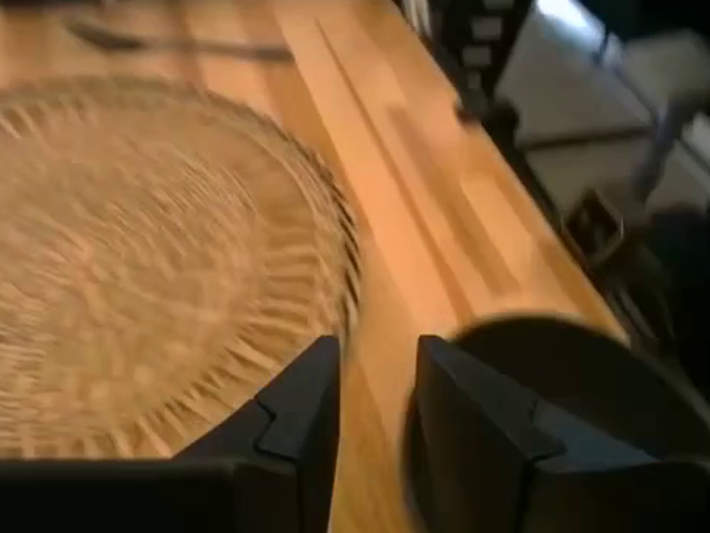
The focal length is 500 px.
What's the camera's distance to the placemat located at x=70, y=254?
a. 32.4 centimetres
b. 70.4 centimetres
a
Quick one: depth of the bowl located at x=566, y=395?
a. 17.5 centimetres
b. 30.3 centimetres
b
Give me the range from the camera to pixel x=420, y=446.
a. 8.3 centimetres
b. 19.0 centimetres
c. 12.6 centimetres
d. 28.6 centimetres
d
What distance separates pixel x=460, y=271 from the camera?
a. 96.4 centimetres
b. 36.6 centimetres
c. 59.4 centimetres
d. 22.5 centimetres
b
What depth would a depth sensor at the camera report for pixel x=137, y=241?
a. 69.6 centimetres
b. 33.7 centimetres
b
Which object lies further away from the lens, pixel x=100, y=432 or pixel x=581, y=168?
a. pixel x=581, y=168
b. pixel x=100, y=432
a
